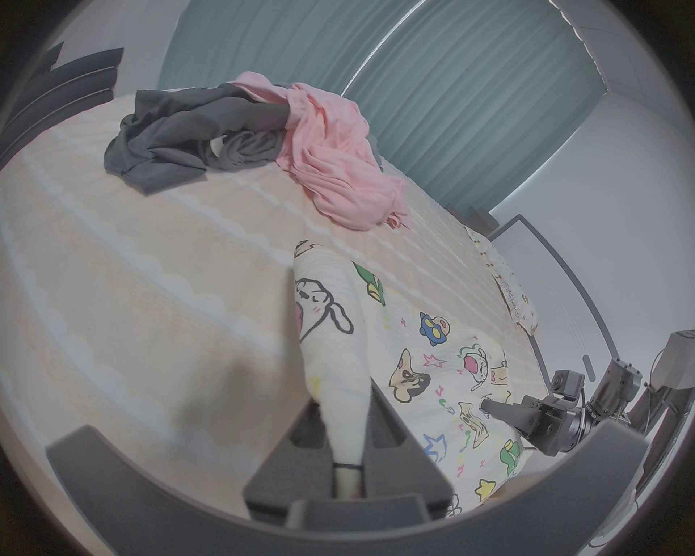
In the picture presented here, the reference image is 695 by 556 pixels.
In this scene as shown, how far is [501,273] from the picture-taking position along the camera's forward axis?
33.68 inches

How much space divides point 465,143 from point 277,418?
1.831 metres

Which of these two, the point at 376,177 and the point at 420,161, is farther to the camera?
the point at 420,161

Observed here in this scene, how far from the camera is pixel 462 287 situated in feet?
1.448

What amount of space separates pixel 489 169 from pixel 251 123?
6.181 ft

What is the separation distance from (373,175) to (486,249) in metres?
1.108

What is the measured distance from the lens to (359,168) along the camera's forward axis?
262 millimetres

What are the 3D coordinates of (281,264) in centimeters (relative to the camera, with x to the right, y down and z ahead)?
(-6.1, -1.3, 17.0)

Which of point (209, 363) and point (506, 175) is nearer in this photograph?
point (209, 363)

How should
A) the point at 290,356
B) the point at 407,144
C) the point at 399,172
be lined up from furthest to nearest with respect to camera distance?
the point at 407,144
the point at 399,172
the point at 290,356

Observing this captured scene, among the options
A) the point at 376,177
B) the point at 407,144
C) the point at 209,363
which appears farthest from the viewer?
the point at 407,144

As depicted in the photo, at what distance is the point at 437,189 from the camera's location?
1.457 metres

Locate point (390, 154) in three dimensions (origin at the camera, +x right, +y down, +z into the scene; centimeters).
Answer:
(34.1, -96.6, 127.5)

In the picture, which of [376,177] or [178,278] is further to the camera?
[376,177]

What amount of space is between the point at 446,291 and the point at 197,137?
0.463 meters

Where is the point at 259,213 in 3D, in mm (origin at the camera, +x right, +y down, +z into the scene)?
(-97, -72, 191)

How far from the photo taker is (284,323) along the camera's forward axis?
139 millimetres

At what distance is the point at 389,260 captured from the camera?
29.4 cm

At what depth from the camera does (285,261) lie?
6.89 inches

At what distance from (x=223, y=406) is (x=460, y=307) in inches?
16.64

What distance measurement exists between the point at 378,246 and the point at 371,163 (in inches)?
6.21

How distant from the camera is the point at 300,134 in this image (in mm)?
250

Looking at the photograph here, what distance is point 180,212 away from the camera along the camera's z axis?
0.434ft
